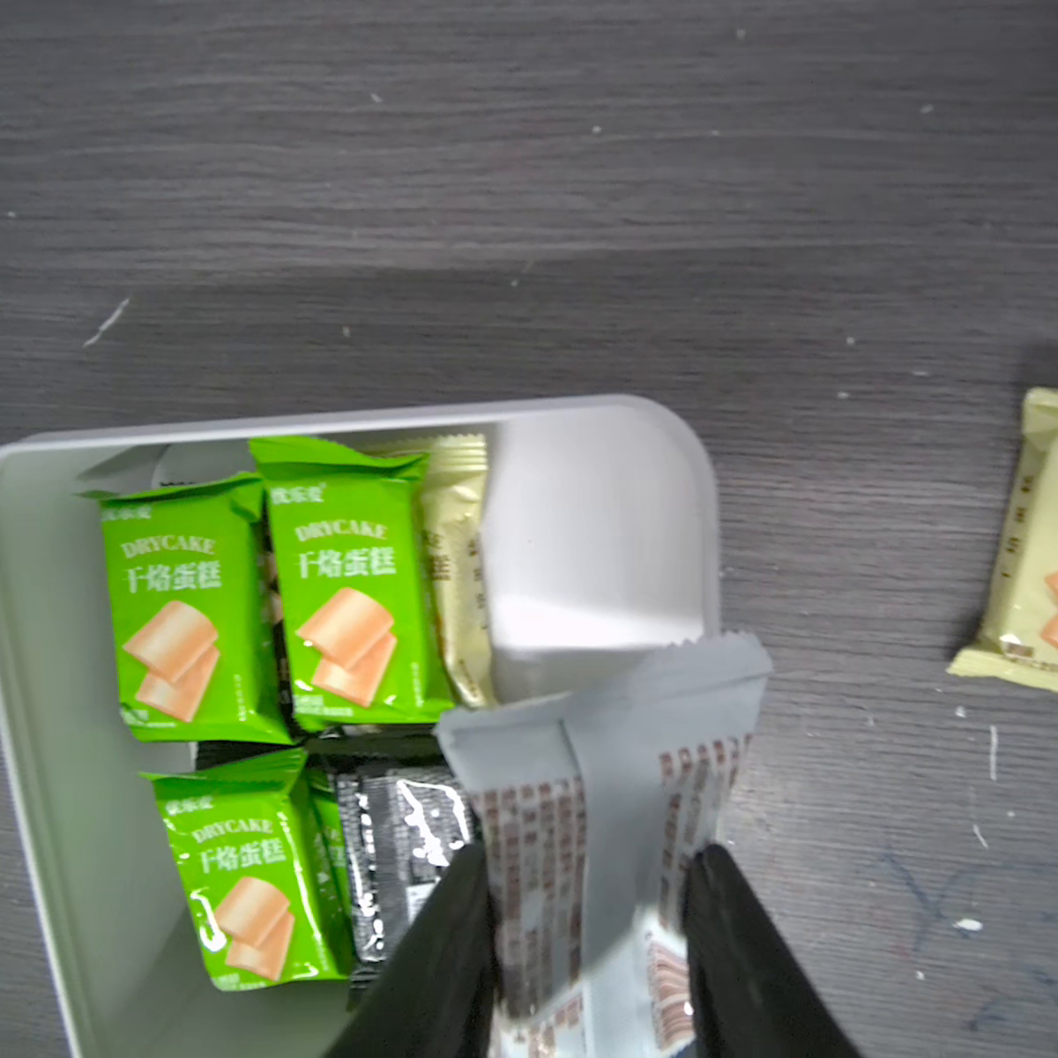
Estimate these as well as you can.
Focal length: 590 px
> For a two-finger grasp, how wide is the green cookie packet located at (184, 538)?
[A] 0.043 m
[B] 0.011 m
[C] 0.022 m
A
> The storage box is how far from the camera?
[A] 0.184 m
[B] 0.381 m
[C] 0.088 m
[D] 0.792 m
A
> Longest side of the green cookie packet located at (184, 538) — how long?
[A] 0.207 m
[B] 0.118 m
[C] 0.067 m
[D] 0.039 m
C
> Measure the storage box located at (601, 490) to the green cookie packet located at (184, 538), straight line.
[A] 0.118 m
[B] 0.062 m
A
